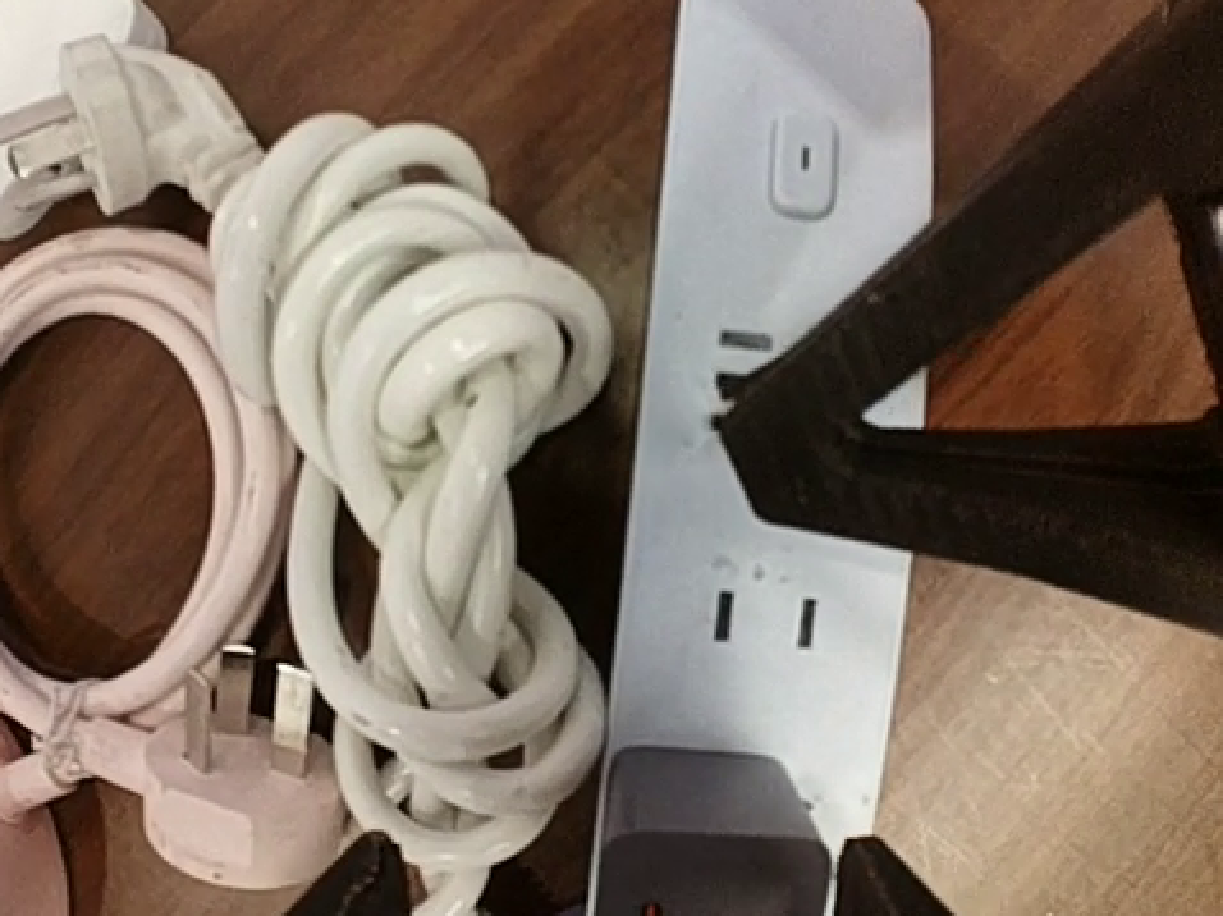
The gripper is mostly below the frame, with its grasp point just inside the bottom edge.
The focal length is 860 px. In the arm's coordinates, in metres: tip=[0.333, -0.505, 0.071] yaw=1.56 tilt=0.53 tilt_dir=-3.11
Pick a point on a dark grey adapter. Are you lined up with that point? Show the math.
Dark grey adapter: at (717, 863)
Spot straight below the gripper: (619, 880)
Error right in the image: about 0.011 m
Error up in the image: about 0.003 m
Image right, in the arm's axes = (cos(yaw), sin(yaw)) = (cos(1.56), sin(1.56)) = (0.011, 1.000)
Image up, in the arm's axes = (-sin(yaw), cos(yaw)) = (-1.000, 0.011)
Move = error right * image right + error up * image up = 0.011 * (0.011, 1.000) + 0.003 * (-1.000, 0.011) = (-0.003, 0.011) m
Goal = tip + move = (0.333, -0.505) + (-0.003, 0.011) = (0.330, -0.494) m
Distance to move = sqrt((-0.003)^2 + 0.011^2) = 0.011 m
Lined up (within 0.02 m)? 0.011 < 0.02, so yes
